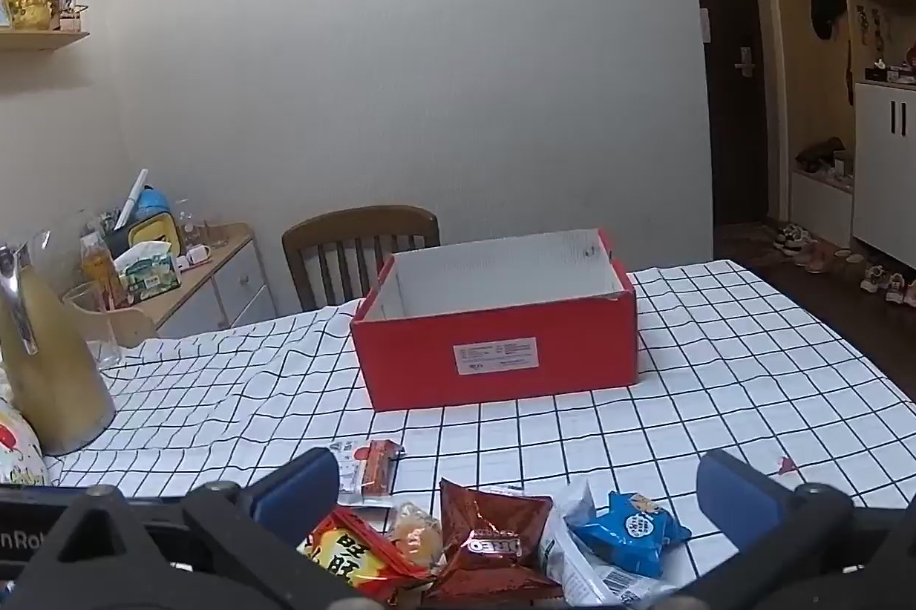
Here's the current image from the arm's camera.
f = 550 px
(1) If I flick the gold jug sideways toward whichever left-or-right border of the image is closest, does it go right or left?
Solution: left
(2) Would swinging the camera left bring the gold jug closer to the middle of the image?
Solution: yes
